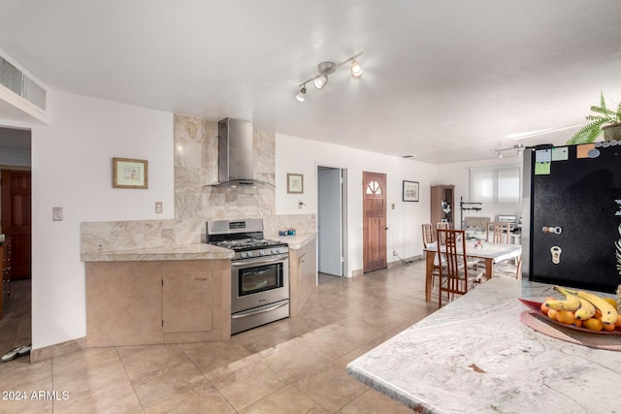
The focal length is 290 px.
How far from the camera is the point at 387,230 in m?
6.03

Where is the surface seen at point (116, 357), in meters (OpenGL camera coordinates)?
(-1.69, -1.31, -2.54)

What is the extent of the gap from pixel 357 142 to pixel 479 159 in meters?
3.69

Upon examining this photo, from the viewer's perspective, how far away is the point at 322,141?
4711 millimetres

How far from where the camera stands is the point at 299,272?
3543 mm

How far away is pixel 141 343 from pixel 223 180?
6.02ft

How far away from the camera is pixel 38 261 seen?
2527mm

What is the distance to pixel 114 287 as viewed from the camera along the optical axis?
272 centimetres

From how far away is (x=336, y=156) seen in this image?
5008mm

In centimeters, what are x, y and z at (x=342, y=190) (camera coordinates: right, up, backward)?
(56, 29, -518)

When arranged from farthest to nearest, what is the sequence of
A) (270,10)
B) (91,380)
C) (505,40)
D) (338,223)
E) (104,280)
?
1. (338,223)
2. (104,280)
3. (91,380)
4. (505,40)
5. (270,10)

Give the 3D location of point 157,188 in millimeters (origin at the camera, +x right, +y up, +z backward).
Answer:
(-1643, 198, -3131)

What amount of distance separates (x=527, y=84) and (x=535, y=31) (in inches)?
36.2

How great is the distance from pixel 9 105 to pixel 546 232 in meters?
3.64

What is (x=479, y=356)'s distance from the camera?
91 cm

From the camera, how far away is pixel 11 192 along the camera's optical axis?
509 cm

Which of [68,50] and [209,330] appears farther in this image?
[209,330]

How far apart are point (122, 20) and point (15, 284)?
554 centimetres

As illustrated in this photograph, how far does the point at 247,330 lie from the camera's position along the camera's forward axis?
3070 millimetres

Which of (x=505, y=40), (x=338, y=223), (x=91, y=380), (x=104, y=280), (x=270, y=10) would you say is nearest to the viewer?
(x=270, y=10)

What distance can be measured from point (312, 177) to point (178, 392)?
130 inches

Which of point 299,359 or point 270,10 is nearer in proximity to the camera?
point 270,10

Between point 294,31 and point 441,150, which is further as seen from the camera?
point 441,150
